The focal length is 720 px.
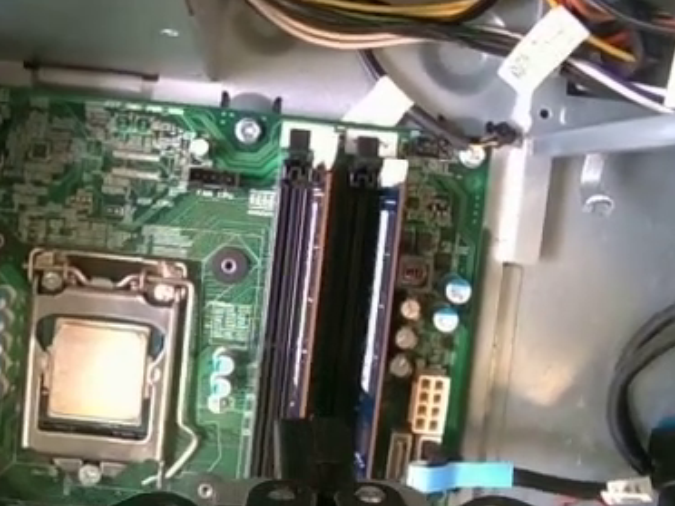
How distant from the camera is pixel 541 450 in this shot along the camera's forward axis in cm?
26.8

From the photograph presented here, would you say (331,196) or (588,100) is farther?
(588,100)

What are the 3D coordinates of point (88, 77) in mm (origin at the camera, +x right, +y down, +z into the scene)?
(-80, -57, 222)

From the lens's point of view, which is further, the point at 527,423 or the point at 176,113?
the point at 527,423

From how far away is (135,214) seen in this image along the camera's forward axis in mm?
224

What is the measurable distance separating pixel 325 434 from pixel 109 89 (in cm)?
13.6

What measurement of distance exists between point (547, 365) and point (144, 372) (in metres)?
0.141

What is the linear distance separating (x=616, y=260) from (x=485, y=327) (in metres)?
0.054

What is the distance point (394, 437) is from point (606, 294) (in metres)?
0.094

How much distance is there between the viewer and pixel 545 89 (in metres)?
0.242

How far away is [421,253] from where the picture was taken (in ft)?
0.776

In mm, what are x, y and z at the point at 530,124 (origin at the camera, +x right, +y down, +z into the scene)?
(63, -43, 243)

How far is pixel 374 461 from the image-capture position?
229 mm

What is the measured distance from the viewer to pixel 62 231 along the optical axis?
221mm

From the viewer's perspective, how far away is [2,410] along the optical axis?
0.732ft

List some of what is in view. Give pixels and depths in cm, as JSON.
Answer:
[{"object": "slim dark ram", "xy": [358, 309], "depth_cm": 22.5}, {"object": "silver processor", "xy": [102, 370], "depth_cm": 22.2}]

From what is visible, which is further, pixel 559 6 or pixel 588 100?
pixel 588 100

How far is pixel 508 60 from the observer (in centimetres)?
21.0
